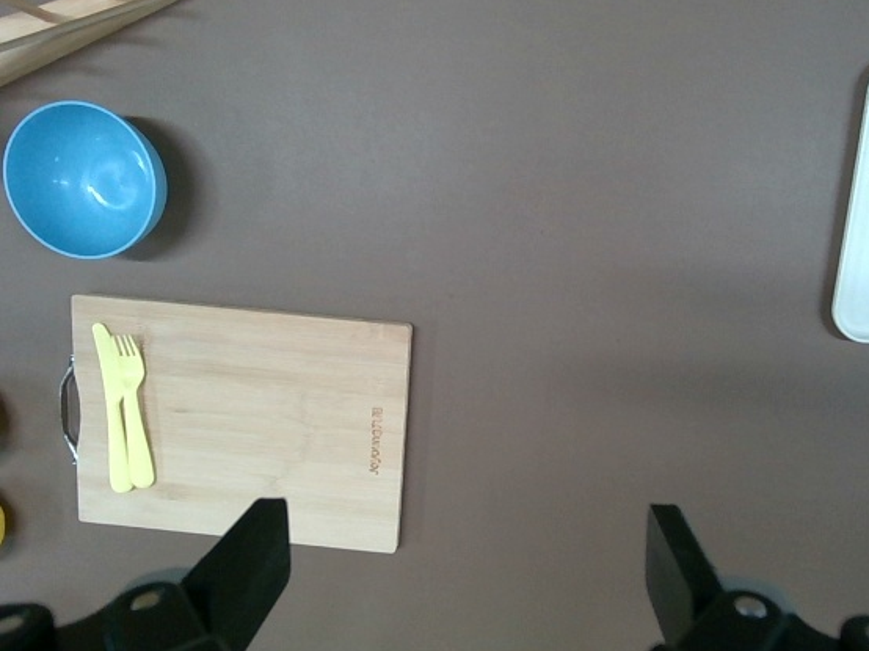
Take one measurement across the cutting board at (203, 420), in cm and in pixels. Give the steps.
Actual size ≈ 32.6 cm
Endpoints: (80, 409), (403, 438)
Size in the image = √((403 - 80)² + (438 - 409)²) = 324 px
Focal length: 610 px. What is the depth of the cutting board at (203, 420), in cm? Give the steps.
Depth = focal length × actual size / size in the image = 610 × 32.6 / 324 = 61.4 cm
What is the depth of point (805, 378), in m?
0.60
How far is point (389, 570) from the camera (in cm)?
63.6
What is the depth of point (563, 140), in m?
0.57
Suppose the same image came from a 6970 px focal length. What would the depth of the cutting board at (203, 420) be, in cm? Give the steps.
Depth = focal length × actual size / size in the image = 6970 × 32.6 / 324 = 701.3 cm
